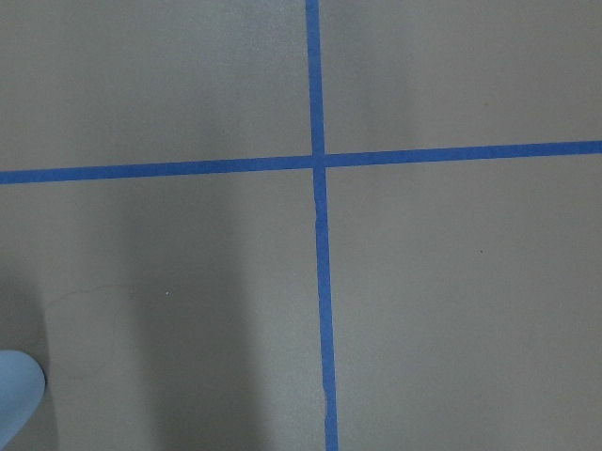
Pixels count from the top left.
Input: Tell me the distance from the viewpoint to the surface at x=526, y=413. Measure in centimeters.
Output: 35.2cm.
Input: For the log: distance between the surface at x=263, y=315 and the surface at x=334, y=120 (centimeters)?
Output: 16.4cm.
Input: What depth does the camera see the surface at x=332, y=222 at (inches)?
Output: 13.5in.
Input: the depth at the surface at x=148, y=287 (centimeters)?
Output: 34.4cm.
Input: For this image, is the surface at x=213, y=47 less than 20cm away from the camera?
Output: Nope.
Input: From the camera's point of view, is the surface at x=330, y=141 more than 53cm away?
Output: Nope.
